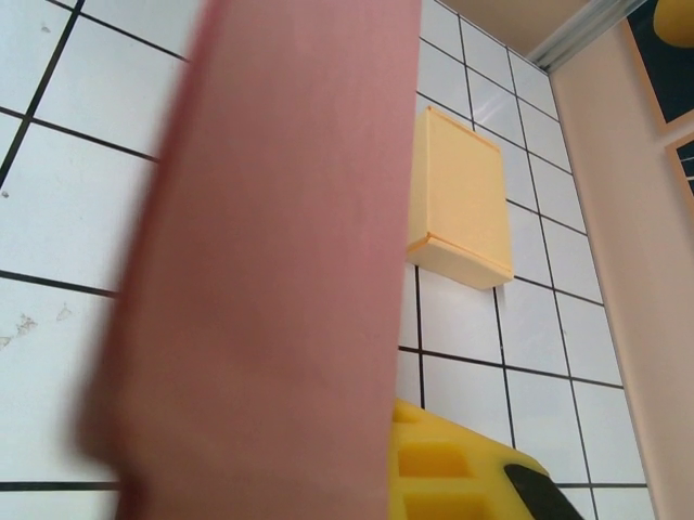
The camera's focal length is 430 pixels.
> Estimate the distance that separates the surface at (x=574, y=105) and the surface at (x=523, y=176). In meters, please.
0.254 meters
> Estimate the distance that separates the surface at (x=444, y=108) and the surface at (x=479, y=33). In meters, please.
0.216 meters
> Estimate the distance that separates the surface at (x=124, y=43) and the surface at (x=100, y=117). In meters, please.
0.071 meters
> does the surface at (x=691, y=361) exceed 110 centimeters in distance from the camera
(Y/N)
N
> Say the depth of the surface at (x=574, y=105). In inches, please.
I'd estimate 27.1 inches.
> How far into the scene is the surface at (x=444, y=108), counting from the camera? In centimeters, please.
I'd estimate 50.2 centimeters.
